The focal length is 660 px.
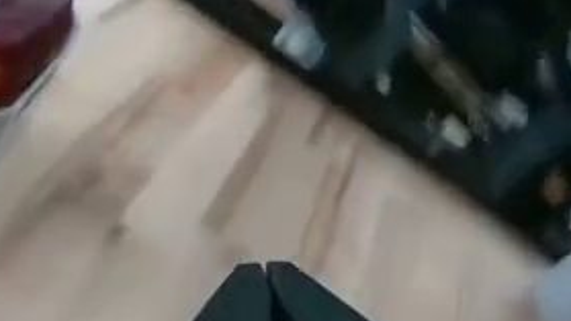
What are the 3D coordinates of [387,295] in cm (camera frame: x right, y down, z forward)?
(7.7, 10.4, 52.2)

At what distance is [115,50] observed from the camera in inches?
21.78

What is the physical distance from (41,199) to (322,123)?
0.331m

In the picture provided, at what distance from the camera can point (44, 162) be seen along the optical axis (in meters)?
0.415

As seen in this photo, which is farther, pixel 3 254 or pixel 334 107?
pixel 334 107

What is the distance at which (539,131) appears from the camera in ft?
1.039

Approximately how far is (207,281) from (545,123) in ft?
0.721

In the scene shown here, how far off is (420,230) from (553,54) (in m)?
0.313

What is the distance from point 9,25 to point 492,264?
0.493 meters

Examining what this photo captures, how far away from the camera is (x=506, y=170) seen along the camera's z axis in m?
0.301

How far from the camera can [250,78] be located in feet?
2.123

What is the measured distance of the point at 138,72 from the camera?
1.797ft

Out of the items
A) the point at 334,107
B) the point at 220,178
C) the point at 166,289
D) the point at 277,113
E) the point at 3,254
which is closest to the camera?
the point at 3,254

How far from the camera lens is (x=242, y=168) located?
53.4 cm

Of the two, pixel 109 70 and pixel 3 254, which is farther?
pixel 109 70

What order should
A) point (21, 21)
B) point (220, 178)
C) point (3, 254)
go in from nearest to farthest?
point (21, 21), point (3, 254), point (220, 178)

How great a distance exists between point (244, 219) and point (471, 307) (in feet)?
0.715

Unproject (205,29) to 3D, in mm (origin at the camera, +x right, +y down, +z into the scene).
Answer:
(-82, -132, 666)

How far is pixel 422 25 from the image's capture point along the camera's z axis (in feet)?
1.065

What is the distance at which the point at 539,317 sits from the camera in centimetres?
62.5

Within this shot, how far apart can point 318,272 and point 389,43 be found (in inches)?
9.80

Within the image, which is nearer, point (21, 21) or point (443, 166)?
point (21, 21)

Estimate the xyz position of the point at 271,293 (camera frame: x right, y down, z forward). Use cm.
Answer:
(-0.2, 1.9, 9.2)
